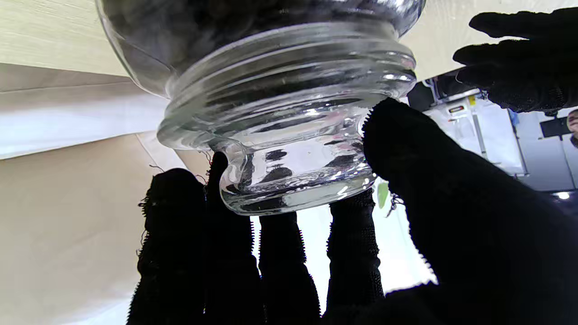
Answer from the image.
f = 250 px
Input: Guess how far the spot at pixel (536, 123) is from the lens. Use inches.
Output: 139 in
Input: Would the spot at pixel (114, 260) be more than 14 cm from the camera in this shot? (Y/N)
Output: Y
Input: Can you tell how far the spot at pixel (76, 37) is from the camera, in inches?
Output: 9 in
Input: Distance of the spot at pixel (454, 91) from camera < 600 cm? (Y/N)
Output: Y
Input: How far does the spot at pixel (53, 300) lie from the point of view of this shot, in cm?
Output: 28 cm
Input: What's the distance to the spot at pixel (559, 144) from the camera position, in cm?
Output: 343 cm
